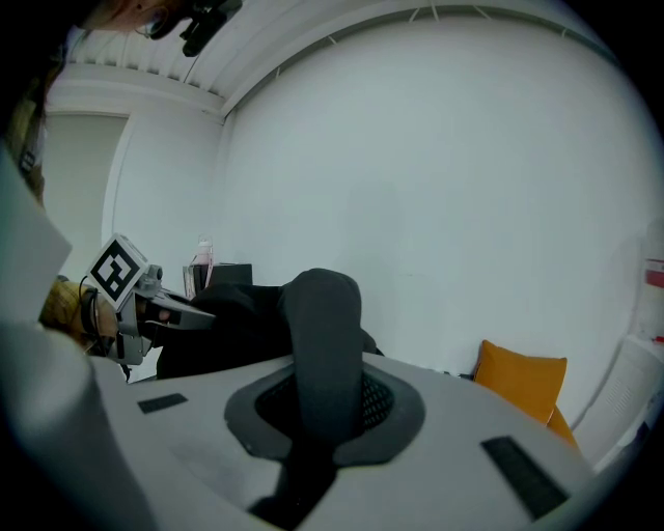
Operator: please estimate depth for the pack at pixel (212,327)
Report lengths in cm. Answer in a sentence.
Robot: Looking through the camera, the pack at pixel (212,327) is about 17.8 centimeters away.
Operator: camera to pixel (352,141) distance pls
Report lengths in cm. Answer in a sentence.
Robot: The distance between the lens and pixel (352,141) is 58.2 centimeters.
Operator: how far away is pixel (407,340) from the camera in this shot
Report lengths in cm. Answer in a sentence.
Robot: The distance from the camera to pixel (407,340) is 54.6 centimeters.
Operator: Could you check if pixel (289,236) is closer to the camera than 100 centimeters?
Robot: Yep
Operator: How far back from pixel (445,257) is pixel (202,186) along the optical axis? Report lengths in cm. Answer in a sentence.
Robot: In this image, pixel (202,186) is behind pixel (445,257) by roughly 67.1 centimeters.
